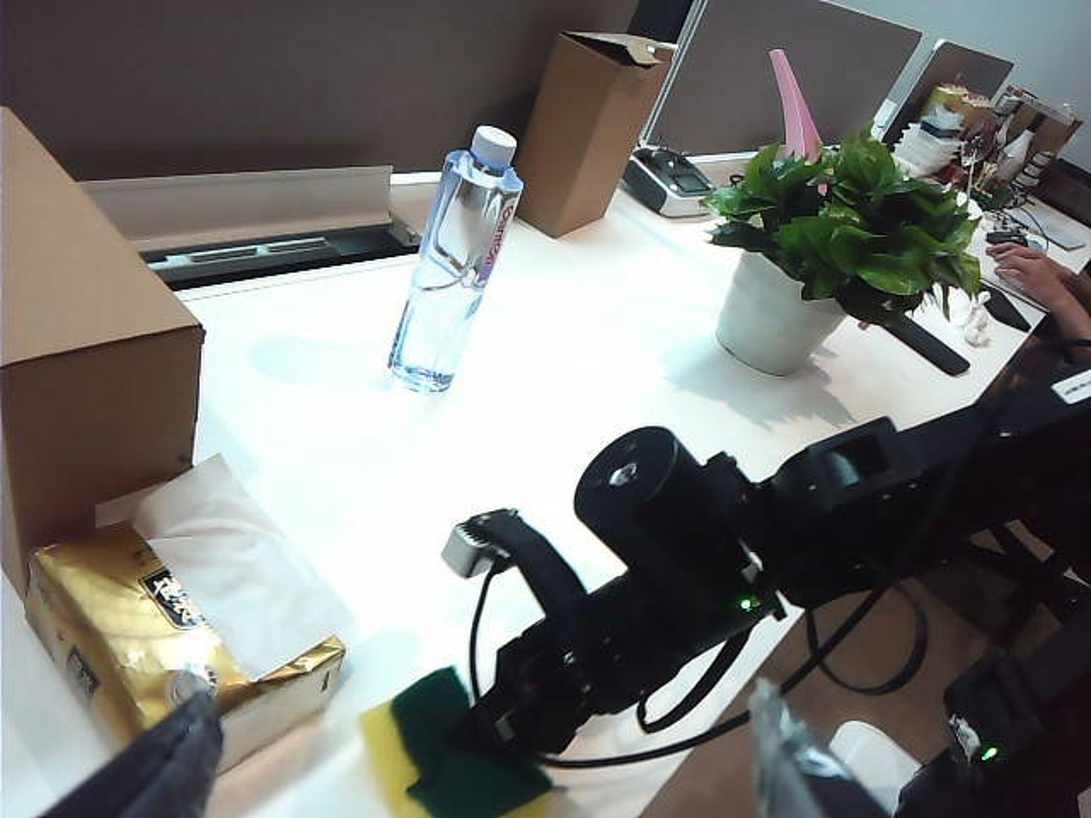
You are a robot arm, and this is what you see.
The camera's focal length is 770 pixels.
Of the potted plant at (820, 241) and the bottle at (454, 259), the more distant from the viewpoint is the potted plant.
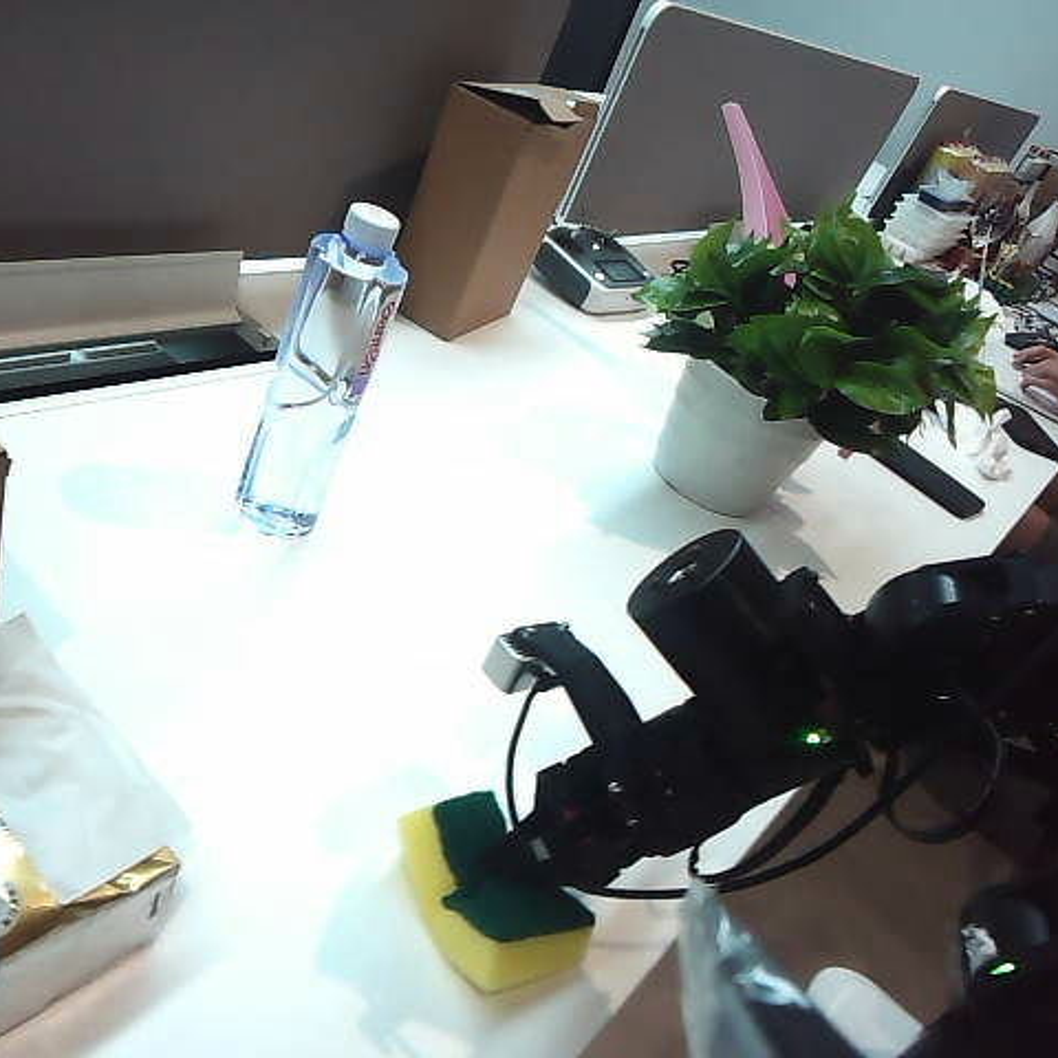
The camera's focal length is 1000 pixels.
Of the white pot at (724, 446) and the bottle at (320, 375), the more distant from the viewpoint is the white pot.
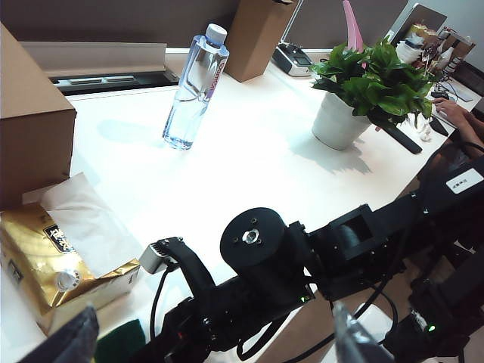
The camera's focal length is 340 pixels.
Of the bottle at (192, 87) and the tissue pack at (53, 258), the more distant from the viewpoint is the bottle.
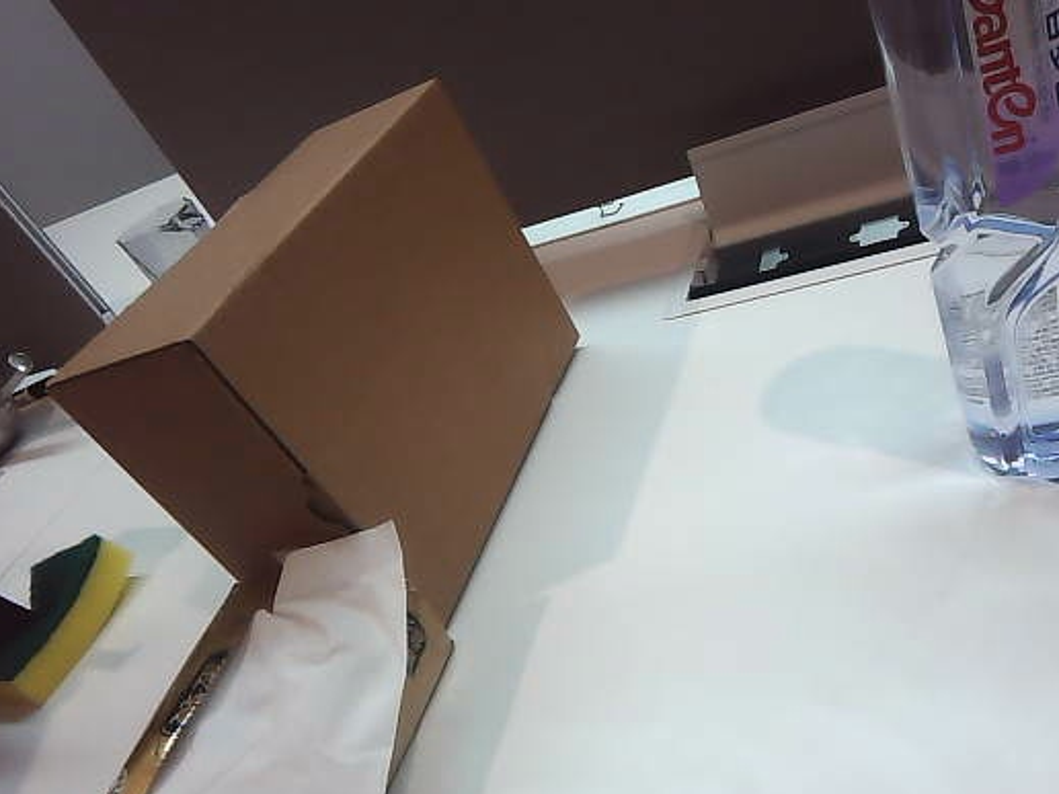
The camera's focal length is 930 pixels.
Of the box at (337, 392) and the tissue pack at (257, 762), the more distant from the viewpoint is the box.
